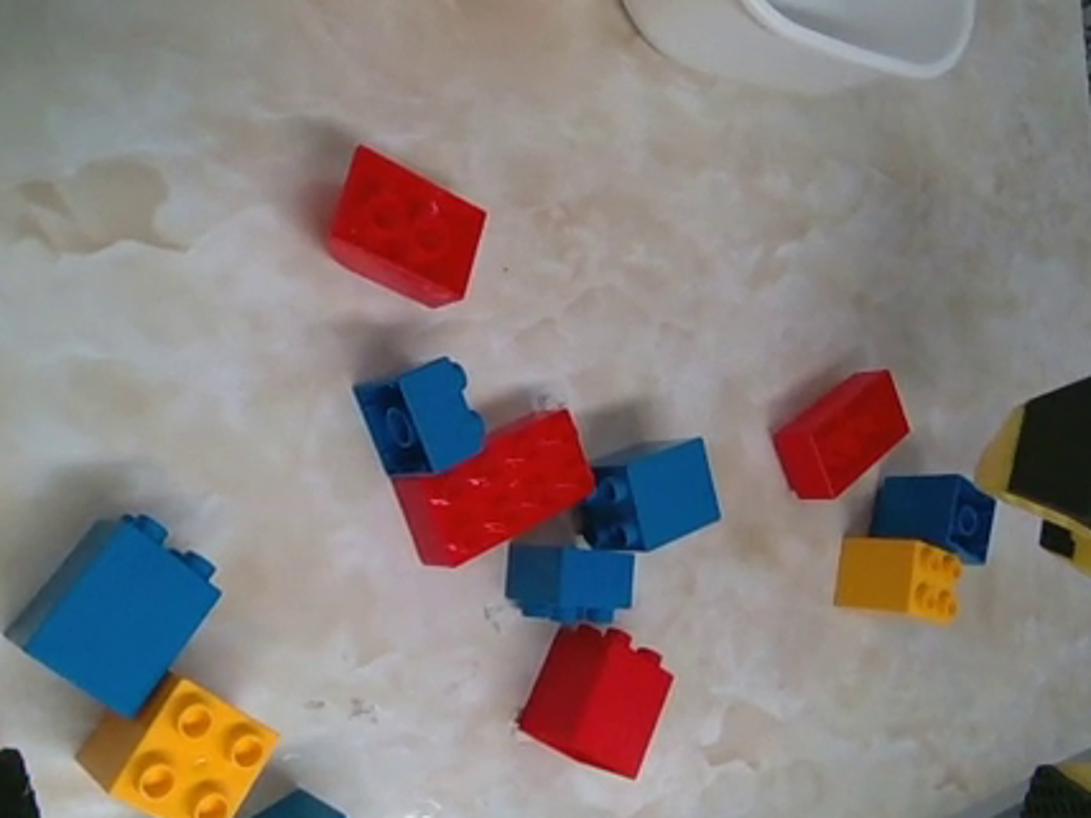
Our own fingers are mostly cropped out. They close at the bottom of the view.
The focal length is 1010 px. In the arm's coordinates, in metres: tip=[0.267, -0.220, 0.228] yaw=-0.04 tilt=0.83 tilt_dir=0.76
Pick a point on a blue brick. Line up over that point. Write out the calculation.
Blue brick: at (656, 490)
Where the gripper would land: (67, 644)
Error right in the picture: about 0.189 m
Error up in the picture: about 0.043 m
Picture right, in the arm's axes = (cos(yaw), sin(yaw)) = (cos(-0.04), sin(-0.04)) = (0.999, -0.040)
Picture up, in the arm's axes = (-sin(yaw), cos(yaw)) = (0.040, 0.999)
Move = error right * picture right + error up * picture up = 0.189 * (0.999, -0.040) + 0.043 * (0.040, 0.999) = (0.191, 0.035) m
Target = tip + move = (0.267, -0.220) + (0.191, 0.035) = (0.458, -0.185) m
Distance to move = sqrt(0.191^2 + 0.035^2) = 0.194 m
Lined up before the move (within 0.02 m)? 0.194 >= 0.02, so no
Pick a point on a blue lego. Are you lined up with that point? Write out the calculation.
Blue lego: at (123, 600)
Where the gripper would land: (67, 644)
Error right in the picture: about 0.013 m
Error up in the picture: about 0.011 m
Picture right, in the arm's axes = (cos(yaw), sin(yaw)) = (cos(-0.04), sin(-0.04)) = (0.999, -0.040)
Picture up, in the arm's axes = (-sin(yaw), cos(yaw)) = (0.040, 0.999)
Move = error right * picture right + error up * picture up = 0.013 * (0.999, -0.040) + 0.011 * (0.040, 0.999) = (0.013, 0.010) m
Target = tip + move = (0.267, -0.220) + (0.013, 0.010) = (0.280, -0.210) m
Distance to move = sqrt(0.013^2 + 0.010^2) = 0.016 m
Lined up (within 0.02 m)? 0.016 < 0.02, so yes
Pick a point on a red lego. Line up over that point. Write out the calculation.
Red lego: at (401, 230)
Where the gripper would land: (67, 644)
Error right in the picture: about 0.092 m
Error up in the picture: about 0.120 m
Picture right, in the arm's axes = (cos(yaw), sin(yaw)) = (cos(-0.04), sin(-0.04)) = (0.999, -0.040)
Picture up, in the arm's axes = (-sin(yaw), cos(yaw)) = (0.040, 0.999)
Move = error right * picture right + error up * picture up = 0.092 * (0.999, -0.040) + 0.120 * (0.040, 0.999) = (0.097, 0.116) m
Target = tip + move = (0.267, -0.220) + (0.097, 0.116) = (0.364, -0.104) m
Distance to move = sqrt(0.097^2 + 0.116^2) = 0.151 m
Lined up before the move (within 0.02 m)? 0.151 >= 0.02, so no
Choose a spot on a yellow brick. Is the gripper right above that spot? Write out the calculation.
Yellow brick: at (182, 763)
Where the gripper would land: (67, 644)
Error right in the picture: about 0.027 m
Error up in the picture: about -0.030 m
Picture right, in the arm's axes = (cos(yaw), sin(yaw)) = (cos(-0.04), sin(-0.04)) = (0.999, -0.040)
Picture up, in the arm's axes = (-sin(yaw), cos(yaw)) = (0.040, 0.999)
Move = error right * picture right + error up * picture up = 0.027 * (0.999, -0.040) + (-0.030) * (0.040, 0.999) = (0.026, -0.031) m
Target = tip + move = (0.267, -0.220) + (0.026, -0.031) = (0.293, -0.251) m
Distance to move = sqrt(0.026^2 + (-0.031)^2) = 0.040 m
Lined up (within 0.02 m)? 0.040 >= 0.02, so no
